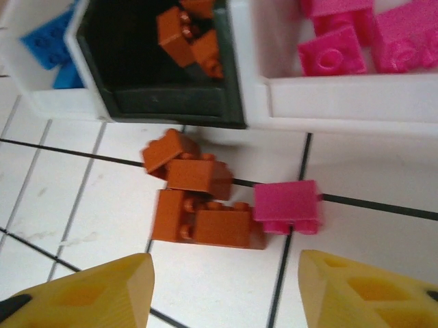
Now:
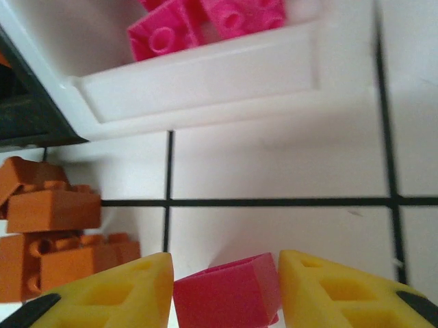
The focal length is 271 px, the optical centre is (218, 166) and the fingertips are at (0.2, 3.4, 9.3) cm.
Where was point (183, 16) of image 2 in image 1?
[356, 43]
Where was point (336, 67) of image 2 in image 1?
out of view
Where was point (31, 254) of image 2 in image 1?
[185, 208]
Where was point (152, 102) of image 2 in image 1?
[318, 109]
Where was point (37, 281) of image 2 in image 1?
[188, 229]
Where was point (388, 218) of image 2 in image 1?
out of view
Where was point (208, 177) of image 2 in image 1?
[339, 177]
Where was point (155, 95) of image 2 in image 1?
[322, 104]
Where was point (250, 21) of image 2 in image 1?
[416, 57]
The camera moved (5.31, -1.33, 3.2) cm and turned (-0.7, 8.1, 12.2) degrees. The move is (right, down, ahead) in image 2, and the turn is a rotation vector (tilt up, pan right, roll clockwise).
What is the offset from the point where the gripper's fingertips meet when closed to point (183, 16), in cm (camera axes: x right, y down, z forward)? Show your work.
In image 1: (356, 43)
Lens distortion: small
Without the rotation = (356, 43) rotated by (0.7, -8.1, -12.2) degrees = (284, 24)
Parallax in x = 284 − 183 = 101 px
Pixels from centre = 284 − 218 = 66 px
Depth = (focal length × move right − pixels from centre × move ahead) / parallax = (271 × 5.31 − 66 × 3.2) / 101 = (1439.01 − 211.2) / 101 = 1227.81 / 101 = 12.2 cm
Right of the camera = (x − centre x) × depth / focal length = (183 − 218) × 12.2 / 271 = -1.6 cm
Down from the camera = (y − centre y) × depth / focal length = (16 − 166) × 12.2 / 271 = -6.8 cm
Offset = (right, down, depth) − fingertips = (-1.6, -6.8, 12.2) − (0.2, 3.4, 9.3) = (-1.8, -10.2, 2.9) cm
Would the fingertips close on that exact spot? no
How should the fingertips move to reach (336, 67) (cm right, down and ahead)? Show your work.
In image 1: out of view, so can't triangulate
Depth by eye ≈ 7.9 cm
Right of the camera = (x − centre x) × depth / focal length = (336 − 218) × 7.9 / 271 = 3.4 cm
Down from the camera = (y − centre y) × depth / focal length = (67 − 166) × 7.9 / 271 = -2.9 cm
Offset = (right, down, depth) − fingertips = (3.4, -2.9, 7.9) − (0.2, 3.4, 9.3) = (3.2, -6.3, -1.4) cm
Would the fingertips close on that exact spot? no
